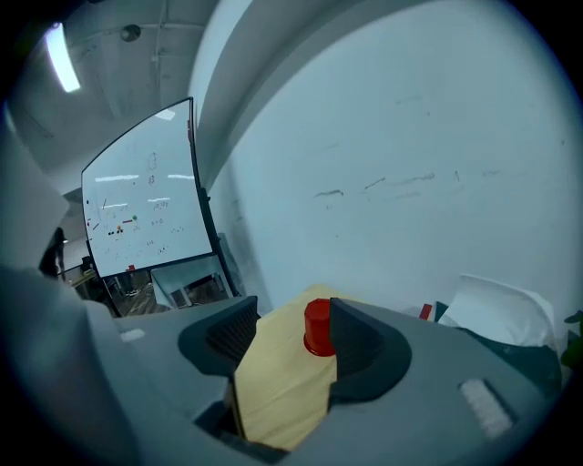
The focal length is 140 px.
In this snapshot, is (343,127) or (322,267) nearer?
(343,127)

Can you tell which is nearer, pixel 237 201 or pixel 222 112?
pixel 222 112

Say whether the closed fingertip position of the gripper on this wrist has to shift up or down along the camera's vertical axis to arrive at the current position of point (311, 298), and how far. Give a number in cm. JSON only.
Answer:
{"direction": "down", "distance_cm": 11.3}

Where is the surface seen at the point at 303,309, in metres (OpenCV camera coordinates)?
(0.020, 0.176, 0.281)

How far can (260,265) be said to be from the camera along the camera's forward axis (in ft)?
2.329

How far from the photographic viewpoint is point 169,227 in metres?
0.550

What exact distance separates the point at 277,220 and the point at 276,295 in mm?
416

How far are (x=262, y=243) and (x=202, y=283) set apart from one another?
2.147m

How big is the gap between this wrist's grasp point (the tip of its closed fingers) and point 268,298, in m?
0.784

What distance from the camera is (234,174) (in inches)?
26.10

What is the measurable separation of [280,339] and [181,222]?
2.208 feet

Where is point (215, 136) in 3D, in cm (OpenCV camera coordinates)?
(-46.3, -54.9, 64.7)

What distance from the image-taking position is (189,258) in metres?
0.583

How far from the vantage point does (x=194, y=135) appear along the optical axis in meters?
0.528

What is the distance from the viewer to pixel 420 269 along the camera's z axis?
184mm

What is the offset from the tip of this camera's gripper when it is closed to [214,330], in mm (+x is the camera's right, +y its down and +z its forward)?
(-27, -10, -60)

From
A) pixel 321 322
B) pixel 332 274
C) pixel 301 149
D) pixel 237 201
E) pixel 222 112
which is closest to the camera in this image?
pixel 321 322

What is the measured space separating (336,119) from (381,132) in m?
0.096

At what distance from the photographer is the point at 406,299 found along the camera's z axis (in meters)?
0.208

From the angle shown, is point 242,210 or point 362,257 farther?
point 242,210

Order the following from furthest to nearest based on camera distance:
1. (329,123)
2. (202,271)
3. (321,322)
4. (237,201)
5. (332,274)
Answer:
(202,271) → (237,201) → (332,274) → (329,123) → (321,322)

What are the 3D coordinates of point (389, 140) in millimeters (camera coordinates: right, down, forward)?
(153, -146, 172)

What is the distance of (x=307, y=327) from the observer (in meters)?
0.184

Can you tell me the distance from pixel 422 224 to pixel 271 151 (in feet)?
1.394

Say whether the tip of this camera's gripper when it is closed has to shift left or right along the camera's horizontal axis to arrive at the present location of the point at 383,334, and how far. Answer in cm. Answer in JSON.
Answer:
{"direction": "right", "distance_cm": 4.5}

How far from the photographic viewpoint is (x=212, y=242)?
599 millimetres

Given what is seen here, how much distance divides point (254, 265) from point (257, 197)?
16.75 inches
